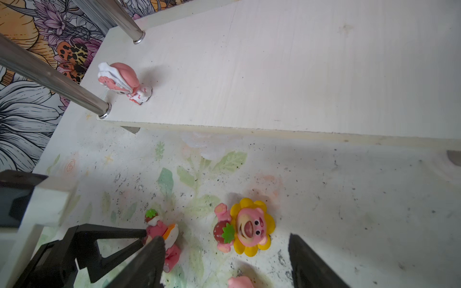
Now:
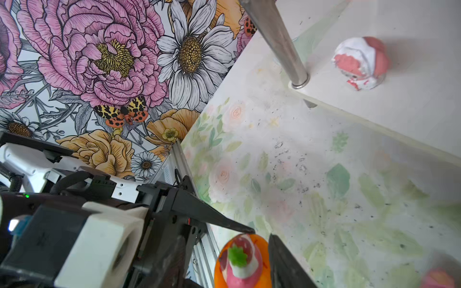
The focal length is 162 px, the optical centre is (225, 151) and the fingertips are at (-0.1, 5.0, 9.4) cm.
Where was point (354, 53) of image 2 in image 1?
[105, 73]
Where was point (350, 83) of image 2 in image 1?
[131, 100]
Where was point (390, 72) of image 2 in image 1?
[154, 87]
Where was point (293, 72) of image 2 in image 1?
[94, 106]
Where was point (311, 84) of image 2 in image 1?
[113, 111]
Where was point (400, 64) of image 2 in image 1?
[158, 81]
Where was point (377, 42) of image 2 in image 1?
[123, 65]
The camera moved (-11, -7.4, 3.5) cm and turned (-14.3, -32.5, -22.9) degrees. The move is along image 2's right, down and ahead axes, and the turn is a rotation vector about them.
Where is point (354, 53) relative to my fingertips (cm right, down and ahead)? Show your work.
Same point in image 1: (105, 73)
Lens distortion: small
Corrected for the turn = (105, 73) rotated by (14.3, 32.5, 22.9) degrees = (247, 10)
Shift in x = 247 - 354 = -107 px
Pixels from centre = 247 - 225 = 22 px
Depth = (focal length * move right - pixels from centre * move ahead) / shift = (162 * (-11) - 22 * 3.5) / (-107) = (-1782 - 77) / (-107) = -1859 / (-107) = 17.4 cm
Right of the camera ~ 13.8 cm
Down from the camera ~ -10.0 cm
From the fingertips = (right, down, depth) - fingertips = (13.8, -10.0, 17.4) - (-0.1, 5.0, 9.4) = (13.9, -15.0, 8.0) cm
Would the fingertips close on that exact spot? no
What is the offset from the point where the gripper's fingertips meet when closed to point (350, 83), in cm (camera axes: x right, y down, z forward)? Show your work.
Same point in image 1: (131, 100)
Lens distortion: small
Corrected for the turn = (131, 100) rotated by (14.3, 32.5, 22.9) degrees = (260, 44)
Shift in x = 260 - 350 = -90 px
Pixels from centre = 260 - 225 = 35 px
Depth = (focal length * move right - pixels from centre * move ahead) / shift = (162 * (-11) - 35 * 3.5) / (-90) = (-1782 - 122.5) / (-90) = -1904.5 / (-90) = 21.2 cm
Right of the camera ~ 16.4 cm
Down from the camera ~ -8.4 cm
From the fingertips = (right, down, depth) - fingertips = (16.4, -8.4, 21.2) - (-0.1, 5.0, 9.4) = (16.5, -13.4, 11.8) cm
Would the fingertips close on that exact spot? no
